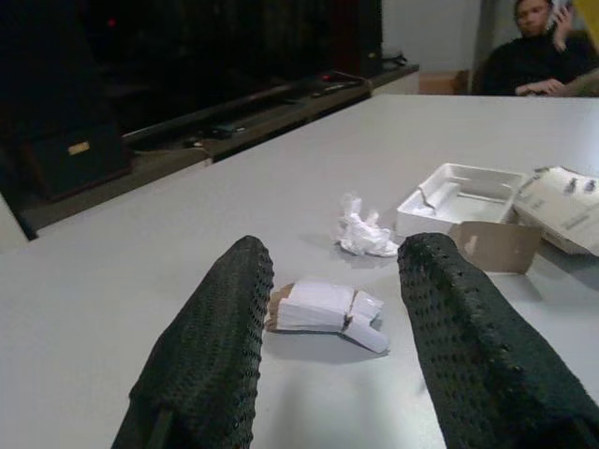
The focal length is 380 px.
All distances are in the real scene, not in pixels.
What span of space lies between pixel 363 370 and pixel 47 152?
976 mm

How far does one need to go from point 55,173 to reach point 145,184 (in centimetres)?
21.1

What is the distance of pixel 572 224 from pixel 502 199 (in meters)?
0.117

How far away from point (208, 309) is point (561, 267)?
1.150ft

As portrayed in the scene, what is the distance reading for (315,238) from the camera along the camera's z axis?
0.427 m

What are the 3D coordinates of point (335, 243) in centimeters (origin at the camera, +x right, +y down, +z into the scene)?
(3.5, 2.1, 40.9)

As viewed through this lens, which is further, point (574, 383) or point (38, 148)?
point (38, 148)

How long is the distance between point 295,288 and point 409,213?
0.145 metres

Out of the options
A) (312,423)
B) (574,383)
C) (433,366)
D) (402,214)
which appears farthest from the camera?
(402,214)

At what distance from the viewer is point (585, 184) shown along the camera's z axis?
0.357 m

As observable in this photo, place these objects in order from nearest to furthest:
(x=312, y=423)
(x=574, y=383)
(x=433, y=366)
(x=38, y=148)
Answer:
(x=574, y=383), (x=433, y=366), (x=312, y=423), (x=38, y=148)

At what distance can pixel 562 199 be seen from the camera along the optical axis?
34.8 cm

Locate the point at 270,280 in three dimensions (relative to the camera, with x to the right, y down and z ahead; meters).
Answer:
(-0.008, 0.015, 0.102)

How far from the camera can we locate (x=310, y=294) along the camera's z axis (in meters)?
0.305

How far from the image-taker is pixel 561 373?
0.057 meters

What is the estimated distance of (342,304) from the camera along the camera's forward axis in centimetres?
29.2

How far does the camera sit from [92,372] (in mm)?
302

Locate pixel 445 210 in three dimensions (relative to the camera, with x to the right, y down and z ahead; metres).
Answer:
(0.159, -0.016, 0.427)

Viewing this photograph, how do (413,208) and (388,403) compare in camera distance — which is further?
(413,208)

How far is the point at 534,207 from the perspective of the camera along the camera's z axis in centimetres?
35.9

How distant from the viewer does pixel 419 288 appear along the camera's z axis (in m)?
0.088

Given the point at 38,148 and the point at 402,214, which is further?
the point at 38,148

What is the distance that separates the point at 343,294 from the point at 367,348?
46 millimetres
